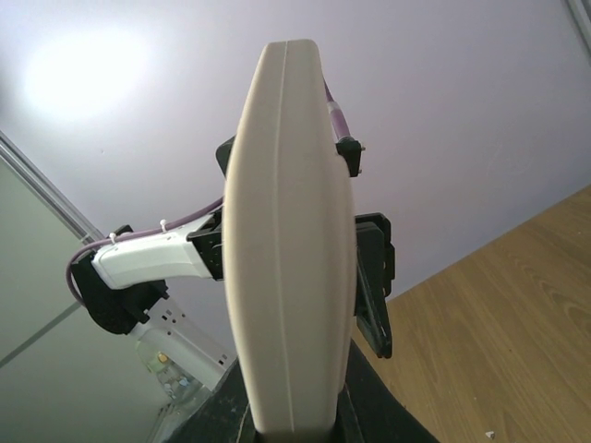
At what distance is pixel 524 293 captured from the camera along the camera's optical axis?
551mm

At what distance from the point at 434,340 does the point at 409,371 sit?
0.219 feet

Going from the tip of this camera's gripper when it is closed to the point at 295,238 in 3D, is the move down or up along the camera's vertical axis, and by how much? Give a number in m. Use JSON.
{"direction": "up", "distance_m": 0.031}

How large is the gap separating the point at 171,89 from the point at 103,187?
0.268 meters

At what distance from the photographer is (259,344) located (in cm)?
5.4

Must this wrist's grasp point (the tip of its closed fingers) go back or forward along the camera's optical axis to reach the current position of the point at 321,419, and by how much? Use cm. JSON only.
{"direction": "back", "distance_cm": 4.1}

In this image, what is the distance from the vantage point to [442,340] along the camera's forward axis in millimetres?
581

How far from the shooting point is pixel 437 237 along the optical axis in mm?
762

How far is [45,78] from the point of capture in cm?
70.9

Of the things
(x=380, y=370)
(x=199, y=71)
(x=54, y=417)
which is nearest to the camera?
(x=380, y=370)

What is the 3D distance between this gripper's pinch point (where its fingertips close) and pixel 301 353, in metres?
0.043

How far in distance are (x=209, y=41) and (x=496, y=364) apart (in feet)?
2.315

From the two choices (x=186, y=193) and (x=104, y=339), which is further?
(x=104, y=339)

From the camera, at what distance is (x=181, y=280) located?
2.775 ft

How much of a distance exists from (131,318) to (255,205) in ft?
1.647

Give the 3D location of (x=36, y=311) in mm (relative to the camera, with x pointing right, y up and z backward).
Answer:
(-670, -228, -919)

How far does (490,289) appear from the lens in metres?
0.602

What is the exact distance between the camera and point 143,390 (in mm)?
990

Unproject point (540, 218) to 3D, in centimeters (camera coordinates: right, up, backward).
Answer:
(45.3, 0.9, -66.5)

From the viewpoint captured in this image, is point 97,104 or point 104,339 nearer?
point 97,104

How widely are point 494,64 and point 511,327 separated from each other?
0.454 meters

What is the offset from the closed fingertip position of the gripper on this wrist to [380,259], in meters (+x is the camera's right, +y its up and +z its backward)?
(0.051, 0.010, -0.127)

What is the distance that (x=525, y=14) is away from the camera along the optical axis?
24.00 inches

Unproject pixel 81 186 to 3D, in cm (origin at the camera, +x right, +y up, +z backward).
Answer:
(-47.3, 7.9, -78.7)

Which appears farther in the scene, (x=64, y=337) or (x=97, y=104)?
(x=64, y=337)

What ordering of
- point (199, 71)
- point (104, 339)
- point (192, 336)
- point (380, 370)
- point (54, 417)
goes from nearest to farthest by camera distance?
point (192, 336), point (380, 370), point (199, 71), point (104, 339), point (54, 417)

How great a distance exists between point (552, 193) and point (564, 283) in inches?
10.70
